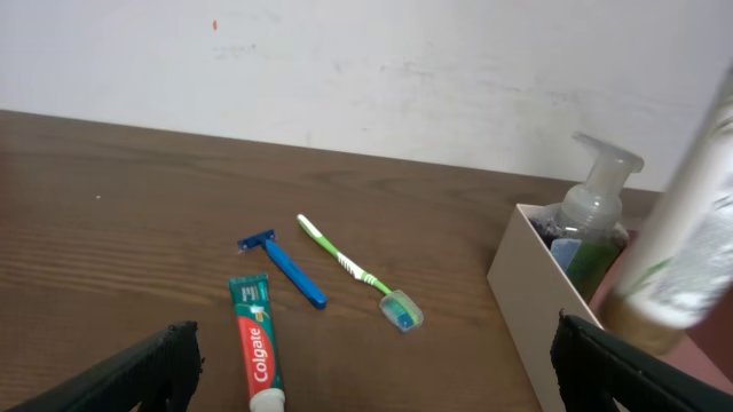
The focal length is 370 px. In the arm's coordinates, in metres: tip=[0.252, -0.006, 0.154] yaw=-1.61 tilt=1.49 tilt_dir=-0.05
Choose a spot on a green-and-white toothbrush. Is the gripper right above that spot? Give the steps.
Green-and-white toothbrush: at (401, 309)
Spot straight below the gripper: below the image
Offset right in the image ≈ 0.054 m
Offset up in the image ≈ 0.164 m
Image right, in the arm's axes = (cos(yaw), sin(yaw)) = (cos(-1.61), sin(-1.61)) = (-0.039, -0.999)
Image up, in the arm's axes = (-sin(yaw), cos(yaw)) = (0.999, -0.039)
Move = offset right × image right + offset up × image up = 0.054 × (-0.039, -0.999) + 0.164 × (0.999, -0.039) = (0.162, -0.060) m
Goal = tip + move = (0.252, -0.006) + (0.162, -0.060) = (0.414, -0.066) m
Distance to move = √(0.162² + (-0.060)²) = 0.173 m
Lined up (within 0.02 m)? 0.173 ≥ 0.02, so no
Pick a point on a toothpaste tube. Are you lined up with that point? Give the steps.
Toothpaste tube: at (247, 287)
Spot straight below the gripper: below the image
Offset right in the image ≈ -0.078 m
Offset up in the image ≈ 0.174 m
Image right, in the arm's axes = (cos(yaw), sin(yaw)) = (cos(-1.61), sin(-1.61)) = (-0.039, -0.999)
Image up, in the arm's axes = (-sin(yaw), cos(yaw)) = (0.999, -0.039)
Move = offset right × image right + offset up × image up = -0.078 × (-0.039, -0.999) + 0.174 × (0.999, -0.039) = (0.177, 0.071) m
Goal = tip + move = (0.252, -0.006) + (0.177, 0.071) = (0.429, 0.065) m
Distance to move = √(0.177² + 0.071²) = 0.191 m
Lined up (within 0.02 m)? 0.191 ≥ 0.02, so no
